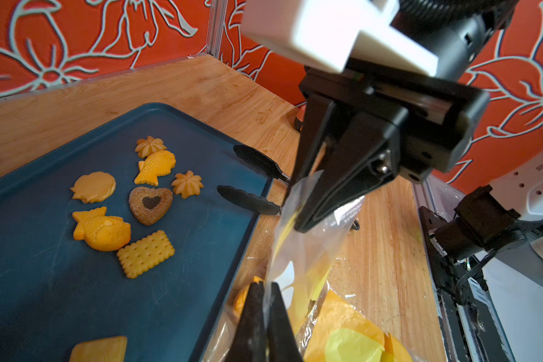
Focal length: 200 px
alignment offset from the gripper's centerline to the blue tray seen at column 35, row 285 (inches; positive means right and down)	[-8.1, 2.9]
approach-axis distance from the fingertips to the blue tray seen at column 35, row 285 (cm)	5.9
